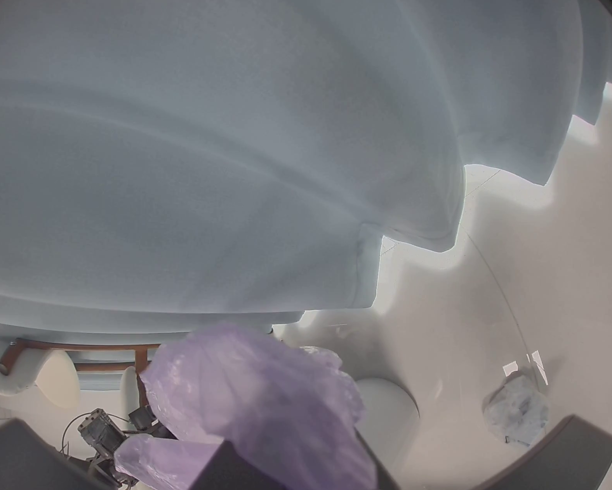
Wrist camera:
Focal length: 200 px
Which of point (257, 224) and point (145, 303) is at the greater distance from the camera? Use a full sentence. Measured from the camera, the farther of point (257, 224) and point (145, 303) is point (257, 224).
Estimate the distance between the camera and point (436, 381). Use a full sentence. The scene depth at point (436, 381) is 27.2 centimetres.
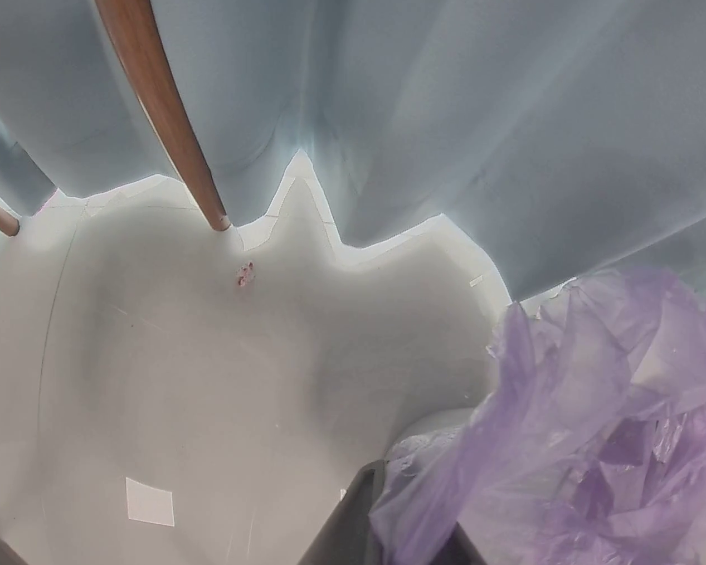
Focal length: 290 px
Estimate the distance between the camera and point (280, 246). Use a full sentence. The scene depth at point (280, 246) is 32.8 centimetres.
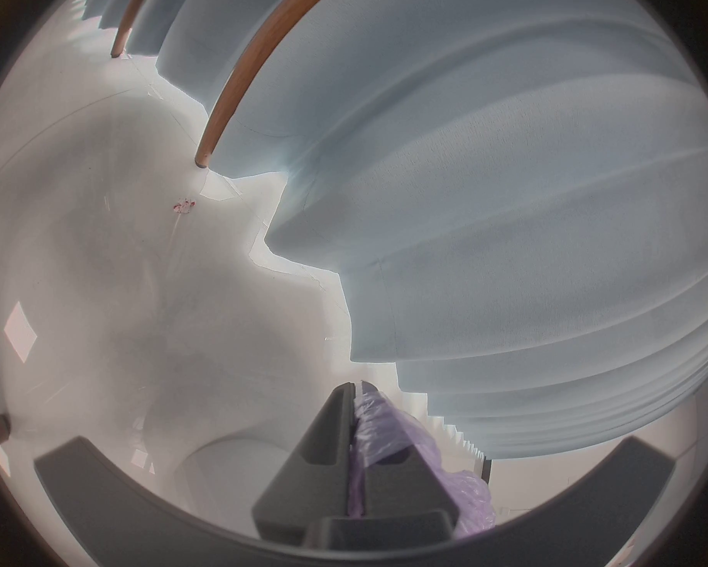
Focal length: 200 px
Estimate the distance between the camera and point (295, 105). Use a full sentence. The scene depth at point (295, 105) is 14.9 centimetres.
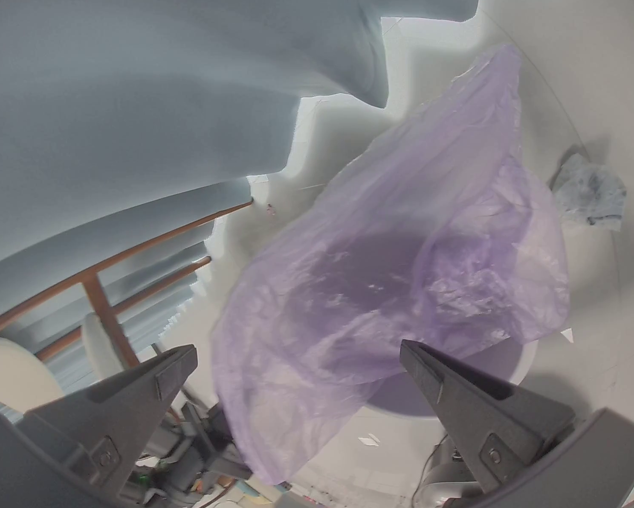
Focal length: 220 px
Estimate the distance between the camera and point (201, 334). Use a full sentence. The scene depth at point (201, 334) is 110.0 centimetres.
